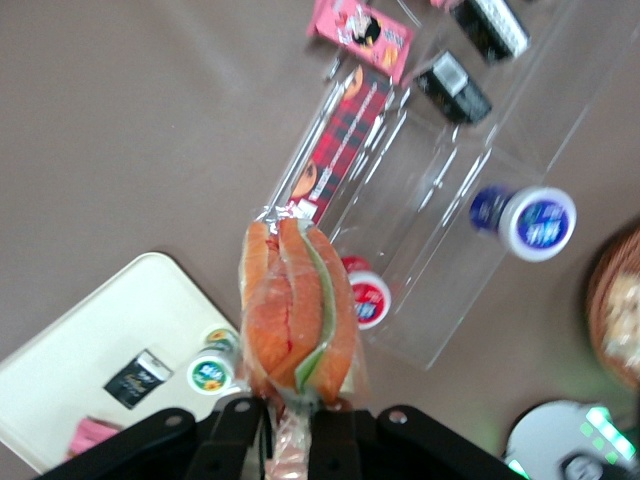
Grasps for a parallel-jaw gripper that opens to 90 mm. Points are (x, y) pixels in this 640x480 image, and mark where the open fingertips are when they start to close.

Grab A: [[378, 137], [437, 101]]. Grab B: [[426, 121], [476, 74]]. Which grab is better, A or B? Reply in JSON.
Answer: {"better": "B", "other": "finger_hits_object"}

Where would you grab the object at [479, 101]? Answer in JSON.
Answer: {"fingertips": [[442, 50], [465, 132]]}

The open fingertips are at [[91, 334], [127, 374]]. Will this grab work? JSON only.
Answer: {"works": false, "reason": "finger_hits_object"}

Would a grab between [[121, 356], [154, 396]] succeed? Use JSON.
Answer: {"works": true}

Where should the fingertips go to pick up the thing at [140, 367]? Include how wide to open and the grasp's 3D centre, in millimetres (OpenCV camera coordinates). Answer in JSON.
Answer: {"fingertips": [[119, 358], [158, 392]], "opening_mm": 74, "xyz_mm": [-268, 196, 555]}

